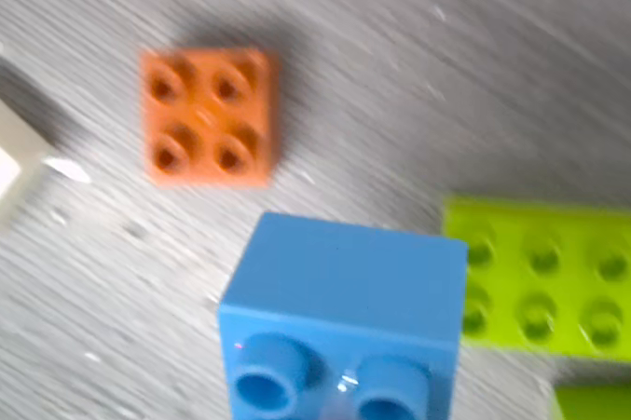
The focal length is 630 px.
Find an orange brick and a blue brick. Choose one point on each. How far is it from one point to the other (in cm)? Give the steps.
Orange brick: at (208, 89), depth ≈ 15.0 cm
Blue brick: at (338, 306), depth ≈ 8.2 cm
Difference across the image ≈ 4.6 cm
Depth difference = 15.0 - 8.2 = 6.8 cm
Distance = √(difference across the image² + depth difference²) = √(4.6² + 6.8²) = 8.2 cm
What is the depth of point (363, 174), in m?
0.172
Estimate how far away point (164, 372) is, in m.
0.185
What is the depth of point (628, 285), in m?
0.149
